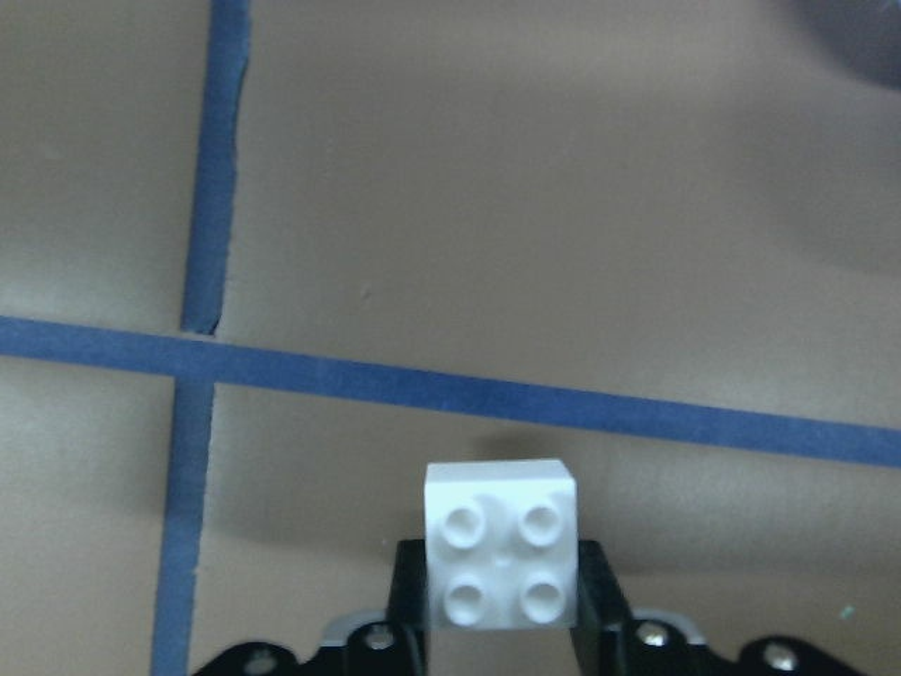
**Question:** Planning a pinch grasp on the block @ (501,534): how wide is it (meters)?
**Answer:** 0.031m

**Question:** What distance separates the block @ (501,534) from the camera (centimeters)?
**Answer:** 13.5cm

